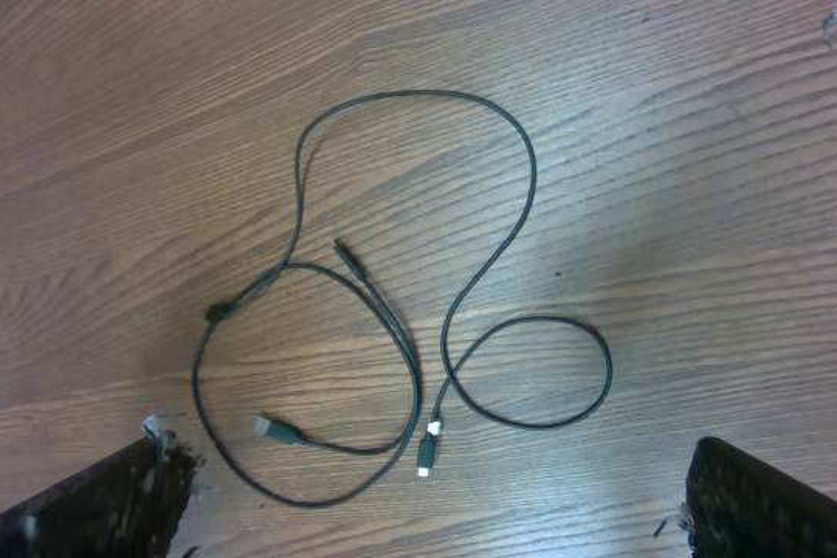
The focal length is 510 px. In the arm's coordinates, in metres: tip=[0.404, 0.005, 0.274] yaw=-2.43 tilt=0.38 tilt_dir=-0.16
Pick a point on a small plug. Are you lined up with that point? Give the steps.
Small plug: at (281, 431)
Where the gripper would land: (544, 272)
Offset right in the image: about -0.220 m
Offset up in the image: about -0.148 m
Image right, in the arm's axes = (cos(yaw), sin(yaw)) = (cos(-2.43), sin(-2.43)) = (-0.757, -0.653)
Image up, in the arm's axes = (-sin(yaw), cos(yaw)) = (0.653, -0.757)
Move = offset right * image right + offset up * image up = -0.220 * (-0.757, -0.653) + (-0.148) * (0.653, -0.757) = (0.070, 0.256) m
New position = tip + move = (0.404, 0.005) + (0.070, 0.256) = (0.474, 0.261) m
Distance to move = sqrt(0.070^2 + 0.256^2) = 0.265 m
Lined up (within 0.02 m)? 0.265 >= 0.02, so no
